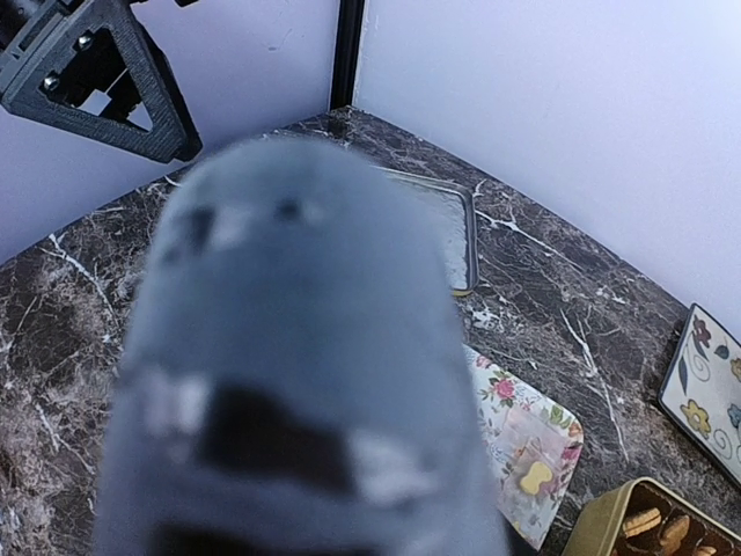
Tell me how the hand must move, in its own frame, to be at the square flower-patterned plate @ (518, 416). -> Go 4.9 inches right, 5.3 inches down and 5.9 inches forward.
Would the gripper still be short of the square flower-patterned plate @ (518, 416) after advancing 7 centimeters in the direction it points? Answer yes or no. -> Yes
